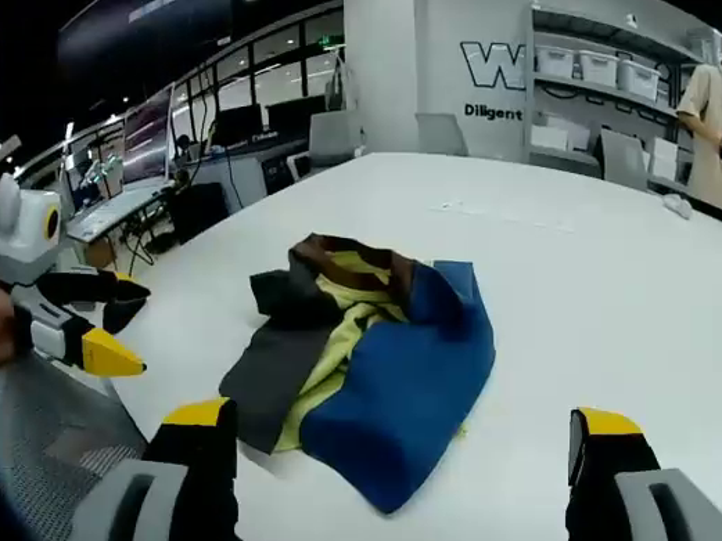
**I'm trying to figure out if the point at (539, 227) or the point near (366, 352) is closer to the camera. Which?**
point near (366, 352)

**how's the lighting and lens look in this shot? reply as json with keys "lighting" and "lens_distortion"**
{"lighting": "bright on the table, darker at the upper left", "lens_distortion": "noticeable wide-angle curve"}

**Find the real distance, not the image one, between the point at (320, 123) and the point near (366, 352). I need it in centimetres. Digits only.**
230.0

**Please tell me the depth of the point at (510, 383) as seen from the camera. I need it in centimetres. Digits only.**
20.9

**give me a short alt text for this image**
a crumpled multicolored cloth lies on a white table in front of robot gripper fingers with yellow tips.

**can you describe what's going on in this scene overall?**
a rumpled piece of fabric in blue, dark grey, brown and yellow-green sits on a big white table, with black and yellow gripper fingers at the bottom edge and more robotic hardware on the left. behind it is an office or lab space with chairs, desks, monitors and shelves holding white bins. a person is partly visible at the right edge.

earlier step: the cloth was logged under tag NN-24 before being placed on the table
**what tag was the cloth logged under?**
tag NN-24

